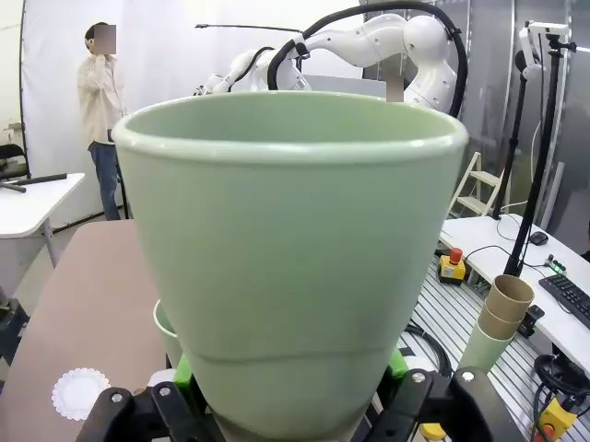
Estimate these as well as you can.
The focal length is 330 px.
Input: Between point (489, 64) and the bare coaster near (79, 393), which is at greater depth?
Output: Point (489, 64)
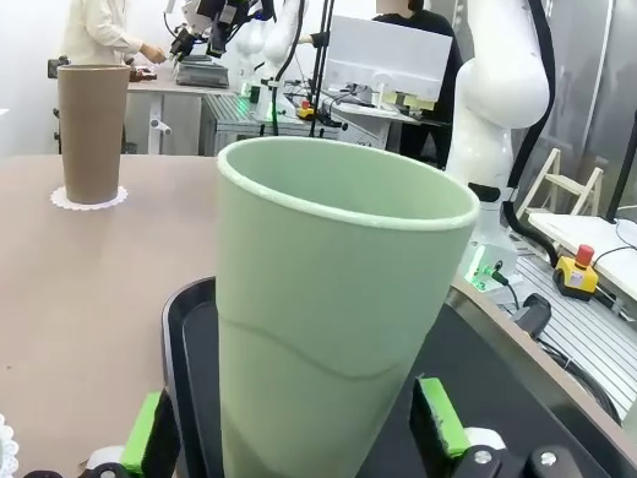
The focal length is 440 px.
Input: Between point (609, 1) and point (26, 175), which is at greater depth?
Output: Point (609, 1)
